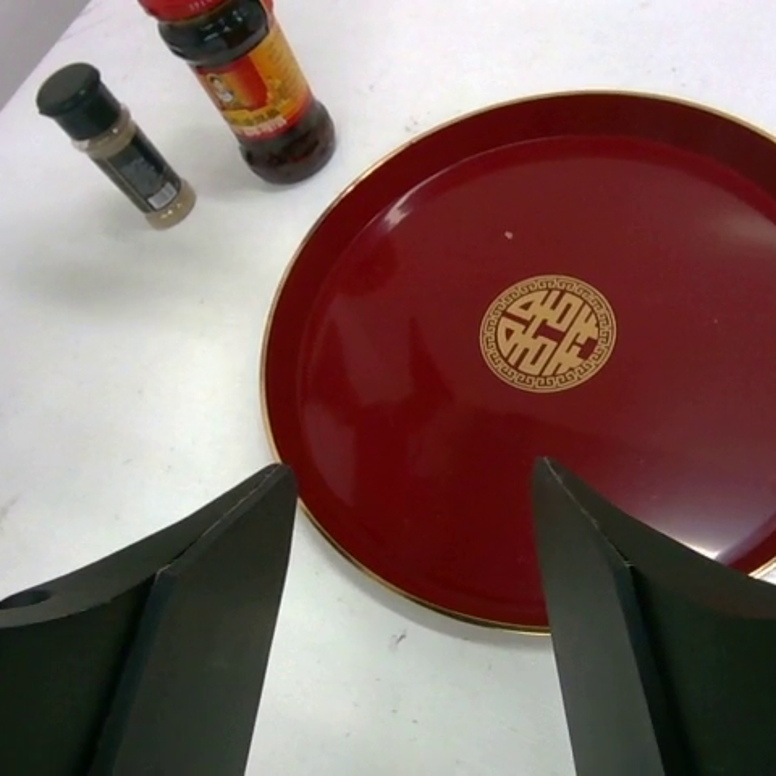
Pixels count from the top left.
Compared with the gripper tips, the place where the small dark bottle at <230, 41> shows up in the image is higher.
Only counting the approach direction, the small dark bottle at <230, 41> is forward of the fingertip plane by 28.8 cm.
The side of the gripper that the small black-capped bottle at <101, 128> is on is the left.
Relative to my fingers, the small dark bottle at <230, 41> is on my left.
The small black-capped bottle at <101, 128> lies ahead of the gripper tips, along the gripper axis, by 28.7 cm.
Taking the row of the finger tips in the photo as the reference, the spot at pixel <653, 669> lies below it.
